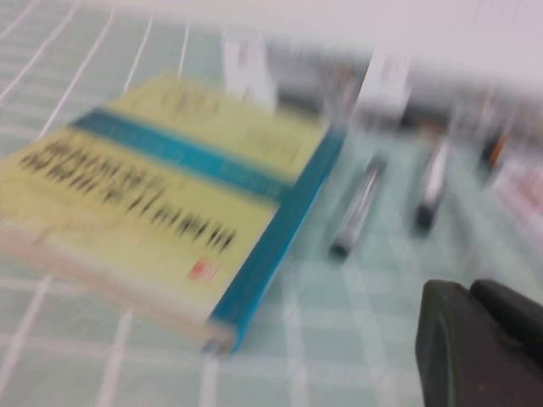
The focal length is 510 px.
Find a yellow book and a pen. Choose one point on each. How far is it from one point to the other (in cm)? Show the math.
Yellow book: at (168, 199), depth ≈ 34.6 cm
Pen: at (348, 235), depth ≈ 38.8 cm
Offset in the image plane ≈ 13.0 cm
Depth offset = 38.8 - 34.6 = 4.2 cm
Straight-line distance = √(offset in the image plane² + depth offset²) = √(13.0² + 4.2²) = 13.7 cm
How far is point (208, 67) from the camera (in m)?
0.609
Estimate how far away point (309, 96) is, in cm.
59.7
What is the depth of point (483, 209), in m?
0.486
